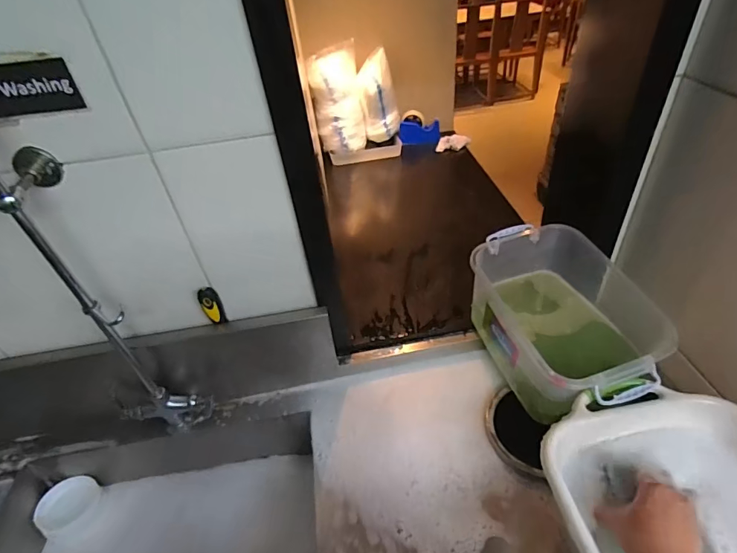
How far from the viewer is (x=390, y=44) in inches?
60.63

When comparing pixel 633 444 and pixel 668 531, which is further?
pixel 633 444

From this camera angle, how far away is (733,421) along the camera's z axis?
0.583 metres

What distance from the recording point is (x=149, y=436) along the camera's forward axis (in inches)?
34.89

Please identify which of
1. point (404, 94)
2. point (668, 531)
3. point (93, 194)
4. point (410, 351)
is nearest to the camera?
point (668, 531)

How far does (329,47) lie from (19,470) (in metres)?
1.422

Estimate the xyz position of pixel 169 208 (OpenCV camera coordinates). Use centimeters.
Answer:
(-31.3, -10.7, 68.3)

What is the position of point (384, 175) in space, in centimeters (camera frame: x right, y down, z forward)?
(6.4, -40.7, 172.1)

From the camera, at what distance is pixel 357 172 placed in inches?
67.20

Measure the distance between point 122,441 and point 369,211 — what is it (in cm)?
120.9

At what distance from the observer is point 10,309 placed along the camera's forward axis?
30.53 inches

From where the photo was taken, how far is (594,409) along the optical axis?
2.099ft

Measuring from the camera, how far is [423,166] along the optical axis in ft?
5.520

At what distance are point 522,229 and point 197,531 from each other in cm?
90.0

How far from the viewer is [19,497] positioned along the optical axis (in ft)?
2.803

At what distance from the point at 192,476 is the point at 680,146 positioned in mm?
1138

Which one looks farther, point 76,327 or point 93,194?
point 76,327

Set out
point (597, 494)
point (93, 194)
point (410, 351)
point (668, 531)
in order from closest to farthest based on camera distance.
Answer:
1. point (668, 531)
2. point (597, 494)
3. point (93, 194)
4. point (410, 351)

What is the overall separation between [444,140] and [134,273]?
124.9cm

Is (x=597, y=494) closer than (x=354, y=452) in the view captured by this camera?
Yes

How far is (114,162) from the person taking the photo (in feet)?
2.064

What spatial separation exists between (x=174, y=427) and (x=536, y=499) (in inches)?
27.73

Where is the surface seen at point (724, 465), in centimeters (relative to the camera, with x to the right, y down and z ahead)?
(48.6, 25.8, 56.8)
